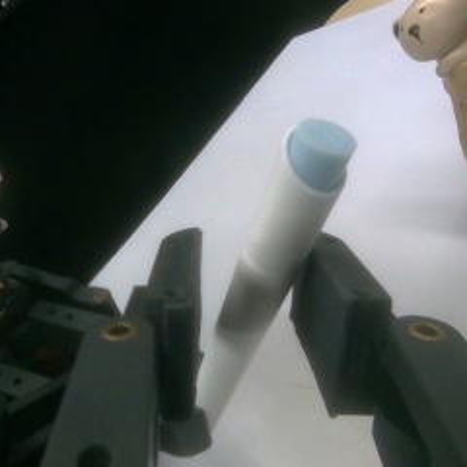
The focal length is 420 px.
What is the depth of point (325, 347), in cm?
8.0
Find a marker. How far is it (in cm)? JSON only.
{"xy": [308, 178], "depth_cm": 7.0}
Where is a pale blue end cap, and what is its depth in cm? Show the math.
Pixel: (320, 141)
Endpoints: (305, 182), (330, 123)
Size in pixels = √((330 − 305)² + (182 − 123)²) = 64 px
True size ≈ 1.1 cm
Distance from the camera = focal length × true size ÷ size in pixels = 420 × 1.1 ÷ 64 = 7.2 cm
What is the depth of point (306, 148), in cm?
6.7
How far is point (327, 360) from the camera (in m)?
0.079
